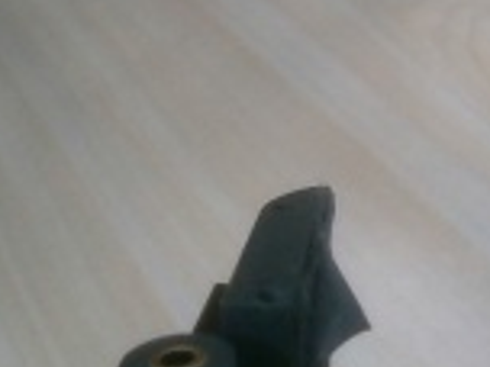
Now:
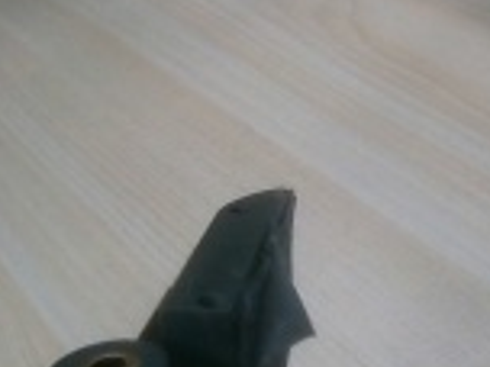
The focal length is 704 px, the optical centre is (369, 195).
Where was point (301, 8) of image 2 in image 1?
[418, 25]
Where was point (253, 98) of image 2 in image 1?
[369, 119]
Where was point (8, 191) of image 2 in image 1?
[137, 186]
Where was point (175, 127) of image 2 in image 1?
[294, 140]
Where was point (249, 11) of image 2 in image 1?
[366, 21]
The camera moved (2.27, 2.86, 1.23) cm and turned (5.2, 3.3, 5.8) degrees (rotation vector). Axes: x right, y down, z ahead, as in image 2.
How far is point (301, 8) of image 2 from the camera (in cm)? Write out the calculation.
Match in image 1: (418, 25)
Lens distortion: small
Corrected for the turn = (418, 25) rotated by (-5.2, -3.3, -5.8) degrees = (363, 90)
Shift in y = 90 - 8 = 82 px
Pixels from centre = 90 - 195 = -105 px
Depth = (focal length * move down - pixels from centre * move ahead) / shift = (704 * 2.86 - (-105) * 1.23) / 82 = (2013.44 - (-129.15)) / 82 = 2142.59 / 82 = 26.1 cm
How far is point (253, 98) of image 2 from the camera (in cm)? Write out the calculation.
Match in image 1: (369, 119)
Lens distortion: small
Corrected for the turn = (369, 119) rotated by (-5.2, -3.3, -5.8) degrees = (324, 185)
Shift in y = 185 - 98 = 87 px
Pixels from centre = 185 - 195 = -10 px
Depth = (focal length * move down - pixels from centre * move ahead) / shift = (704 * 2.86 - (-10) * 1.23) / 87 = (2013.44 - (-12.3)) / 87 = 2025.74 / 87 = 23.3 cm
